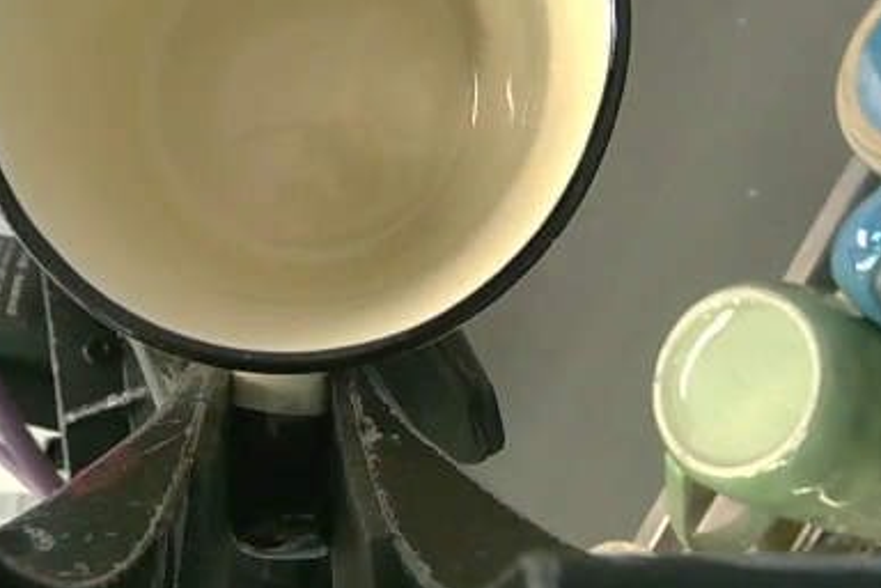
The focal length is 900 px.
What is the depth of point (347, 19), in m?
0.15
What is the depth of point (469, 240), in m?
0.14
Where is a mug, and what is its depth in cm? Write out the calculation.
Pixel: (781, 398)
Edge pixels: (786, 283), (796, 519)
Size in pixels = √((796 − 786)² + (519 − 283)²) = 236 px
True size ≈ 8.4 cm
Depth = focal length × true size ÷ size in pixels = 900 × 8.4 ÷ 236 = 32.0 cm
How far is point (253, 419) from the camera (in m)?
0.14
